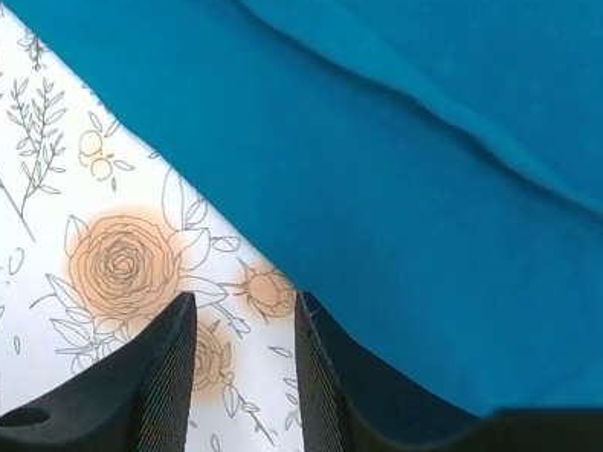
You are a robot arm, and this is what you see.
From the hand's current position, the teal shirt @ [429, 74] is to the right.
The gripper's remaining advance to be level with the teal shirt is 9.2 centimetres.
